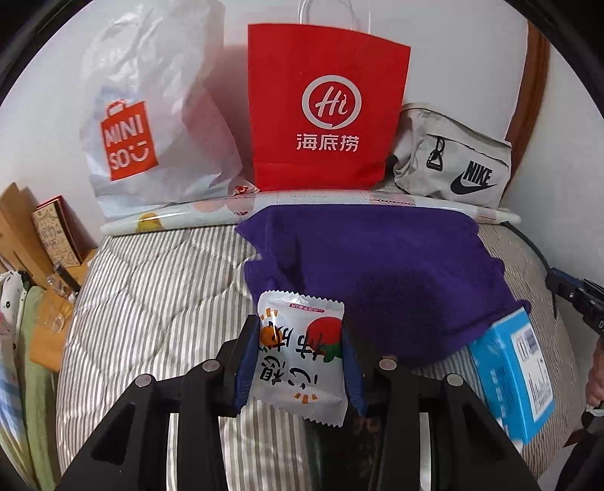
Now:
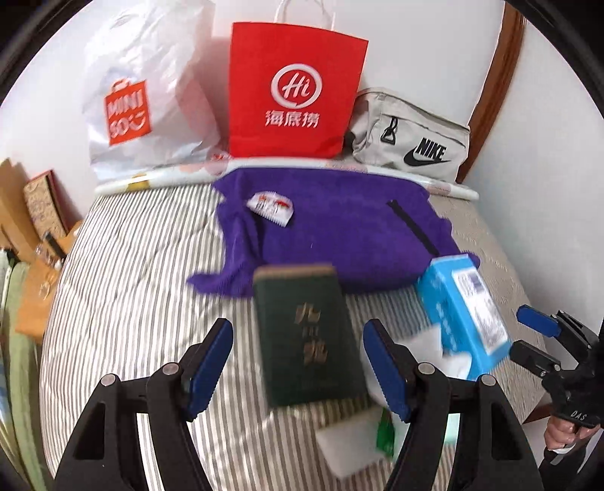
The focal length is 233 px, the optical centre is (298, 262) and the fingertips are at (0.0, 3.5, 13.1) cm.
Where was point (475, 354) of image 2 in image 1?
[522, 421]
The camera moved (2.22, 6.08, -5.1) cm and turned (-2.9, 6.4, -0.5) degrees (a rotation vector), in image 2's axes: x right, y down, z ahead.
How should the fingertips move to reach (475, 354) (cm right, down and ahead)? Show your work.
In image 1: (522, 421)
Lens distortion: too large to triangulate
Estimated depth ≈ 18.7 cm
Right of the camera ≈ 19.6 cm
Down from the camera ≈ 10.2 cm
Offset = (right, down, depth) - fingertips = (19.6, 10.2, 18.7) - (0.0, 3.5, 13.1) = (19.6, 6.7, 5.6) cm
Would closing now pinch that exact spot? no
